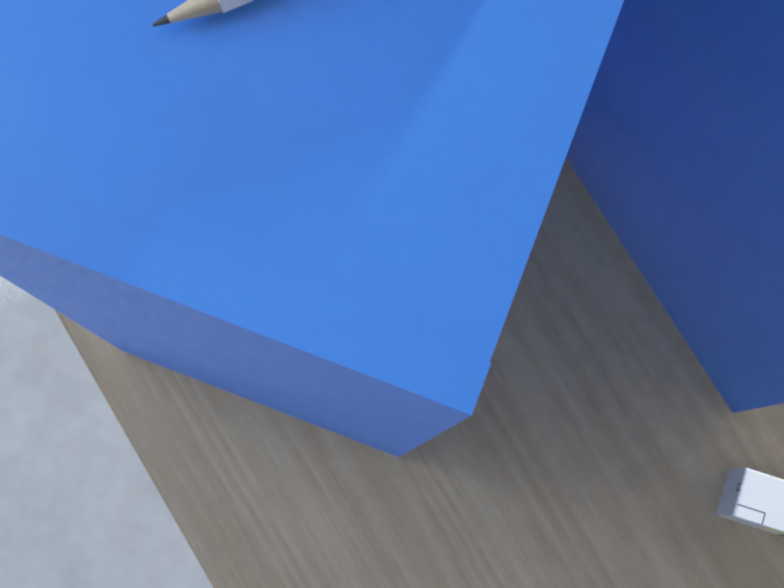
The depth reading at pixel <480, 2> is 45.5 cm.
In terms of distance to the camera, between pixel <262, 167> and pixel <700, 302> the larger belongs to pixel <700, 302>.
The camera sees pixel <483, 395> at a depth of 103.9 cm.
